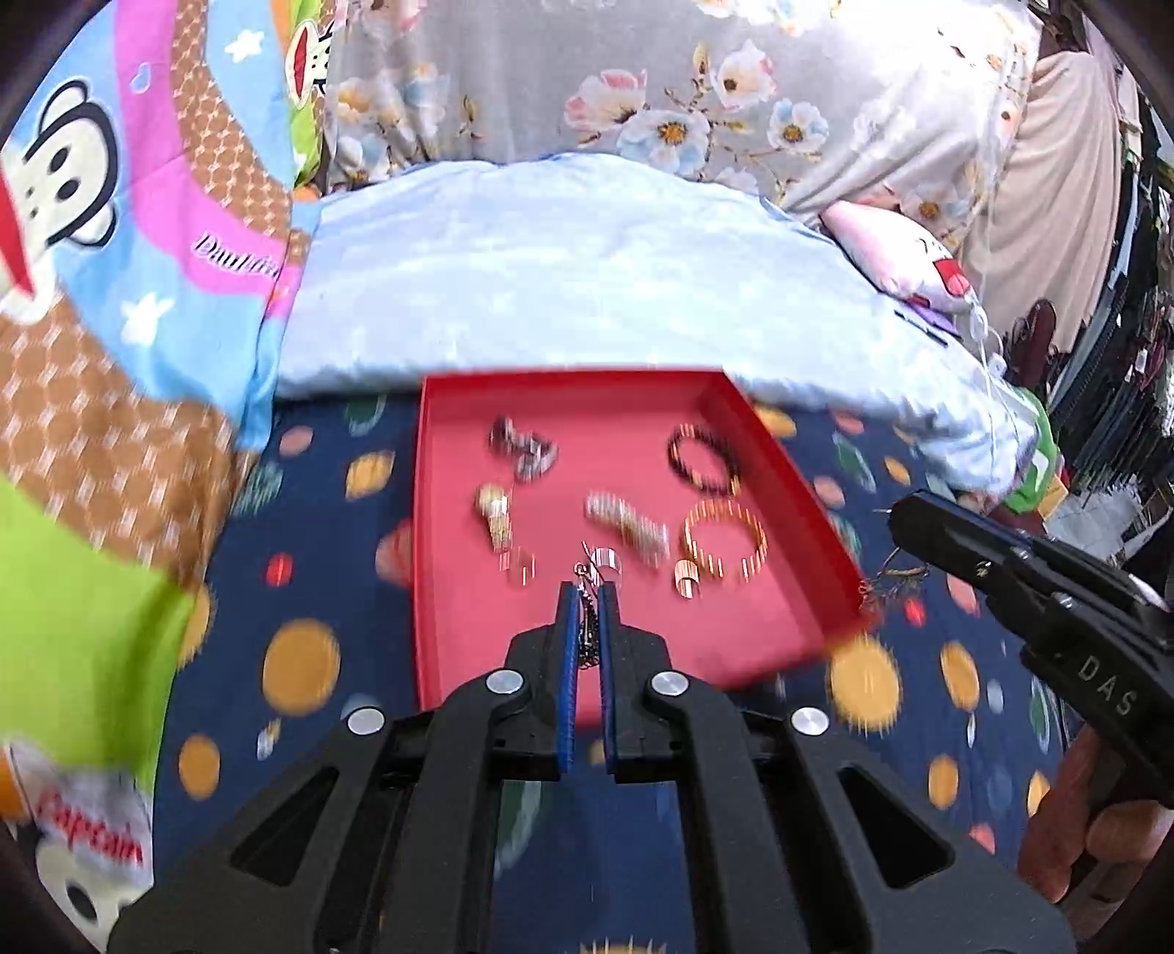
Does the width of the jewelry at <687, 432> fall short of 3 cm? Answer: no
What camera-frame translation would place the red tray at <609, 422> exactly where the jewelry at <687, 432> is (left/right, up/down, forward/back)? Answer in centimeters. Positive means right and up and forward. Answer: 6.4, -0.7, 0.2
